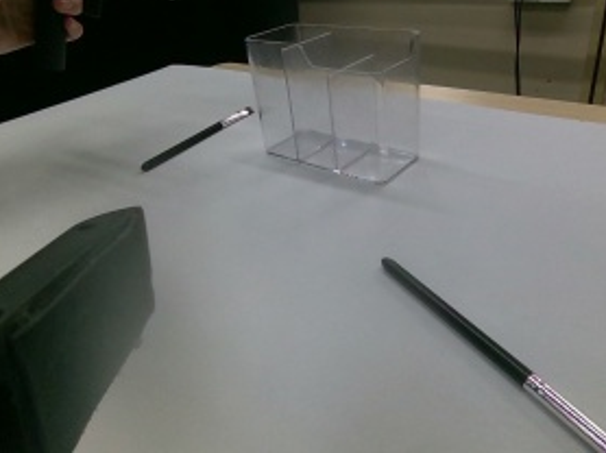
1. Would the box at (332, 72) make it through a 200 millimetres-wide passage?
Yes.
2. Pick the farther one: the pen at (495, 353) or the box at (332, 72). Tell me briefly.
Probably the box.
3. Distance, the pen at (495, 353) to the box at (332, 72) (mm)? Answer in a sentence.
My estimate is 210 millimetres.
